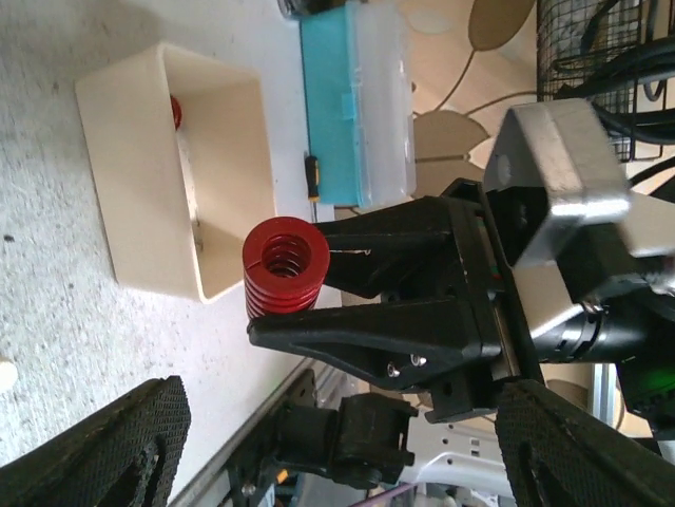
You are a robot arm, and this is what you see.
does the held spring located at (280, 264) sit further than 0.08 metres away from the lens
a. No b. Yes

b.

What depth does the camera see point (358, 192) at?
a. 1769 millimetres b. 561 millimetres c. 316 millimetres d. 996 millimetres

b.

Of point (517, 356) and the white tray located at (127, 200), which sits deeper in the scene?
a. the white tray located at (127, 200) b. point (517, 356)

a.

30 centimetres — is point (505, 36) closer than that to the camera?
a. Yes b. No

b.

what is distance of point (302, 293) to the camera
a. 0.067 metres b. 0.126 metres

b.

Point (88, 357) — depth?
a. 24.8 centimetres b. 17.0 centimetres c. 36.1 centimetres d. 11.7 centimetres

a.

